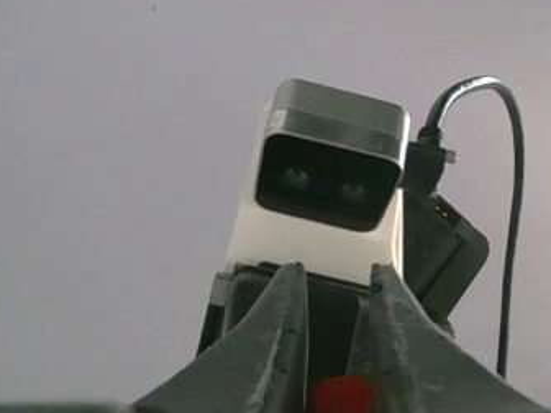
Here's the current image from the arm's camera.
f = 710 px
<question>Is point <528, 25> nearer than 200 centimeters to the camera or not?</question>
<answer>yes</answer>
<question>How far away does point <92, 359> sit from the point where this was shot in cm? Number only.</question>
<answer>80.4</answer>
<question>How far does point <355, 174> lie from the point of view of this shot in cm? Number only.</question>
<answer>20.9</answer>
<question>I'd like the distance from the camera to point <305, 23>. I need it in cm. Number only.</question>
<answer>77.5</answer>
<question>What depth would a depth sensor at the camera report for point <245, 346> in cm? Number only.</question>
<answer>9.9</answer>
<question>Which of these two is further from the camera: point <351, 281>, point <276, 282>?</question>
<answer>point <351, 281></answer>
